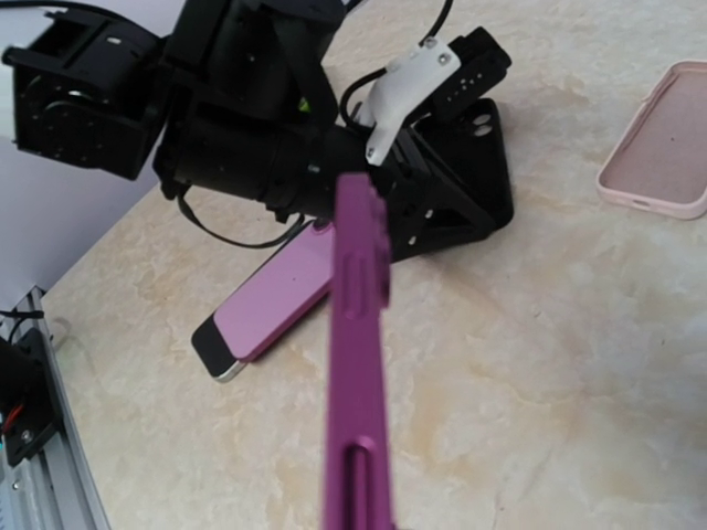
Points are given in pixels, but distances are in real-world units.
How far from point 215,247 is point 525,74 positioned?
0.33 meters

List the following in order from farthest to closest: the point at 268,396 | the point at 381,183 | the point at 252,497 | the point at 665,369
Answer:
the point at 268,396
the point at 252,497
the point at 381,183
the point at 665,369

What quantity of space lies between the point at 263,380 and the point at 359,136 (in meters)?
0.18

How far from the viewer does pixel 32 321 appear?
2.089 feet

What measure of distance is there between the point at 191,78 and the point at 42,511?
1.233ft

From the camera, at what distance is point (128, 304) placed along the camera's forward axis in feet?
1.82

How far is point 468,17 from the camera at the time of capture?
0.61 m

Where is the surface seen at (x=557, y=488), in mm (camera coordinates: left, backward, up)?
(-99, -248, -106)

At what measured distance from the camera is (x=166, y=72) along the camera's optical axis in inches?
9.88

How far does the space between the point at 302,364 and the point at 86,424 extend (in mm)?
224

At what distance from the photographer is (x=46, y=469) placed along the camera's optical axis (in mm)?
446

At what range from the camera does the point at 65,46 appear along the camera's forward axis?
255 mm

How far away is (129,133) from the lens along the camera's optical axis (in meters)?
0.26

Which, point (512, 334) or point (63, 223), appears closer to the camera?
point (512, 334)

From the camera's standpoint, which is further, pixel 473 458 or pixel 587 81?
pixel 587 81

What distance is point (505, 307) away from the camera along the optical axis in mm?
332

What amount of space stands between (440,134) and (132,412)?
348mm

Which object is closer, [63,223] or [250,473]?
[250,473]

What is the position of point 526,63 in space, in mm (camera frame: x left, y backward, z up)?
(-165, -492, 187)

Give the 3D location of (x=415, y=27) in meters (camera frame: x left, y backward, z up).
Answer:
(-0.083, -0.658, 0.292)

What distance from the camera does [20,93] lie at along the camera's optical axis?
0.802ft

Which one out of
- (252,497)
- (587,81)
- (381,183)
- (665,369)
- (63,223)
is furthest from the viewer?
(63,223)

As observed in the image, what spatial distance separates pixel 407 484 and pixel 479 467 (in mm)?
41
